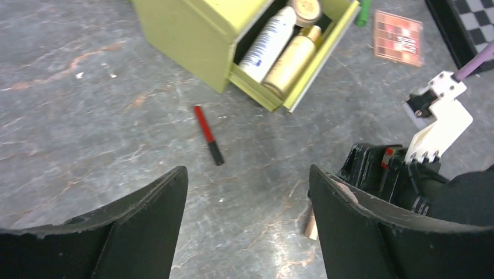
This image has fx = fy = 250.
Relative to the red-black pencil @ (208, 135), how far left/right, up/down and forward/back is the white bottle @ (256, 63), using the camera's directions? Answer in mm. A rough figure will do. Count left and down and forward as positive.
-74, -106, -16
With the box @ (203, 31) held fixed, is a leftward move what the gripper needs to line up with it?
Yes.
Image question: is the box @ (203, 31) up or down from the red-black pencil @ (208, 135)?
up
